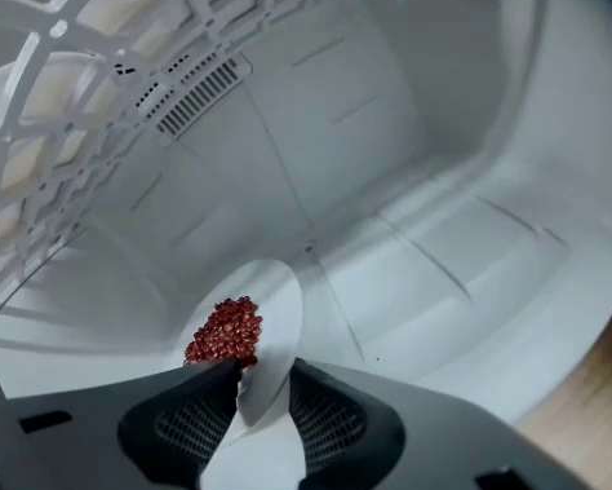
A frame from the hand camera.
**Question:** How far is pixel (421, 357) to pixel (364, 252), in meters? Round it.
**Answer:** approx. 0.08 m

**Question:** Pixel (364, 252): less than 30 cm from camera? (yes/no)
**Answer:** yes

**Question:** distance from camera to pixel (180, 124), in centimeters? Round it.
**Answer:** approx. 13 cm

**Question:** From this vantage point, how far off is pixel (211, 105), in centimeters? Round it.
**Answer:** approx. 13 cm

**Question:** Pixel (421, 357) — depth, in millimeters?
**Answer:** approx. 82 mm

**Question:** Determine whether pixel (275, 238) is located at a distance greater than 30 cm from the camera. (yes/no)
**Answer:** no

